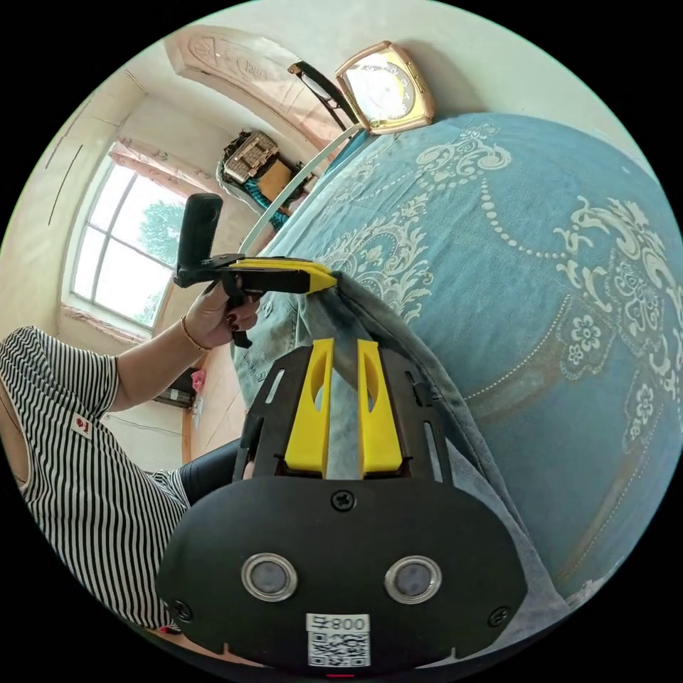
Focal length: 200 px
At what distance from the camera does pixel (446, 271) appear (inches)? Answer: Looks like 9.5 inches.
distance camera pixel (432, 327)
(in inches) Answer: Looks like 9.1 inches.
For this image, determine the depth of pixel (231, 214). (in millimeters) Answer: Estimated at 2146 millimeters.
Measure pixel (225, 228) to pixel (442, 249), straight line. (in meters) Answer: I'd say 3.091 meters.
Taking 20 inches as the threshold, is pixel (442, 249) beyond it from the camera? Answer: no
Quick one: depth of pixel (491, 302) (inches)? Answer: Around 7.5 inches.
